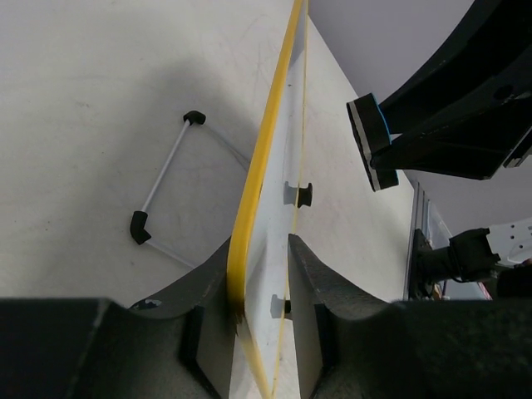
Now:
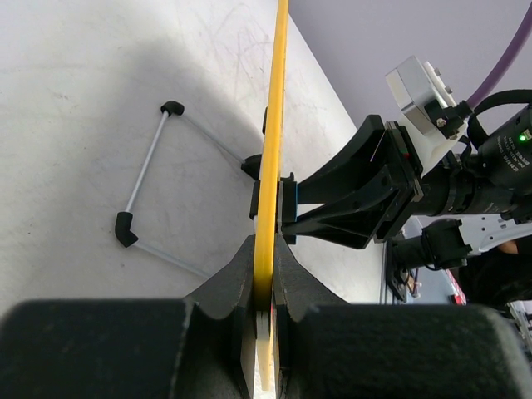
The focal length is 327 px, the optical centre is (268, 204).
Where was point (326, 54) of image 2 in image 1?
[350, 62]
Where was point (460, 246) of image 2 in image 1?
[488, 255]
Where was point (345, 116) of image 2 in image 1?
hidden
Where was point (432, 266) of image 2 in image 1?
[459, 278]
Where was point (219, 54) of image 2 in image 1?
[238, 64]
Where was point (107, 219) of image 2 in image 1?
[121, 218]
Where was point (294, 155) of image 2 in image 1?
[313, 161]
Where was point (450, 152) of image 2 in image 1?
hidden
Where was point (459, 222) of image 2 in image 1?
[487, 230]
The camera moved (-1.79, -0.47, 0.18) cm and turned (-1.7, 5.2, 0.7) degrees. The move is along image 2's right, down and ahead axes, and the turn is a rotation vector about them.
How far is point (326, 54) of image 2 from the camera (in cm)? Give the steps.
In image 1: (350, 62)
Lens distortion: small
Without the rotation = (350, 62) rotated by (1.7, -5.2, -0.7) degrees = (318, 52)
Disparity in x = 318 − 326 = -8 px, too small to triangulate
Depth by eye ≈ 79.5 cm
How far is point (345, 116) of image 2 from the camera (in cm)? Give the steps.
In image 1: hidden, so can't triangulate
Depth by eye ≈ 76.3 cm
